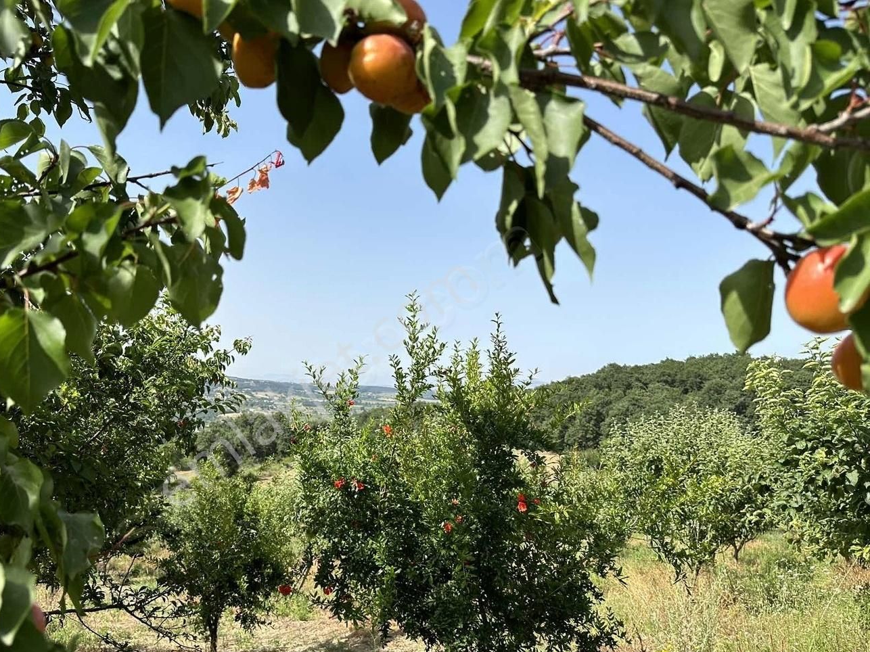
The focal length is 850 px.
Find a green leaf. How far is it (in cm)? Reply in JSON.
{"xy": [176, 61], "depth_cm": 54.7}
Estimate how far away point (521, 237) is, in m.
0.558
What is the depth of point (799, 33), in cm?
48.4
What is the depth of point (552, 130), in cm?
47.5
